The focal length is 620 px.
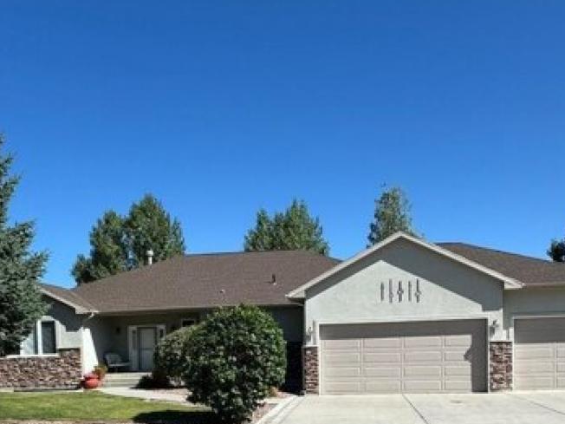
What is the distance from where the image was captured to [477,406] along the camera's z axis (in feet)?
48.6

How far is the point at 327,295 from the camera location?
19.1 metres

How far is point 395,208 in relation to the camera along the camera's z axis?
4718 centimetres

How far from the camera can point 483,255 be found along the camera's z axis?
2174cm

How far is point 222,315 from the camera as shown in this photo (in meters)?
12.5

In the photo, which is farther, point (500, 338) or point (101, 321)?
point (101, 321)

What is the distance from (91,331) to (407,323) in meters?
12.1

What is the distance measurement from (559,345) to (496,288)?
2.56m

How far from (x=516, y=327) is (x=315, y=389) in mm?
6303

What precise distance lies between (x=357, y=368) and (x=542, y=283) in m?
6.00

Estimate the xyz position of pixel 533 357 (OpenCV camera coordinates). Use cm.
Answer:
(746, 433, 1858)

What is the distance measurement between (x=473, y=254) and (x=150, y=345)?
42.5ft

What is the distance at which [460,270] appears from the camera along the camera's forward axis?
18.6 m

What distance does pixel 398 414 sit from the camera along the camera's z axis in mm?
13526

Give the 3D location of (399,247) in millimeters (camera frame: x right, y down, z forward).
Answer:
(3555, 1086, 19018)

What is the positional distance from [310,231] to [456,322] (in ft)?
112

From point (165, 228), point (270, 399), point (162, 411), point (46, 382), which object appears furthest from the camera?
point (165, 228)

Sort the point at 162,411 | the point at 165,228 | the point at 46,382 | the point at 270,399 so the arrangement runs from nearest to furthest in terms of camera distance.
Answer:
the point at 162,411 → the point at 270,399 → the point at 46,382 → the point at 165,228

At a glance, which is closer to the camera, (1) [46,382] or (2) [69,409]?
(2) [69,409]

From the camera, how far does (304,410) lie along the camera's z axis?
572 inches

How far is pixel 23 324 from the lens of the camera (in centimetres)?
1368

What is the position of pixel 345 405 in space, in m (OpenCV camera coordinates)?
(1.58, 4.86, 15.58)

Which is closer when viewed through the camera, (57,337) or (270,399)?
(270,399)
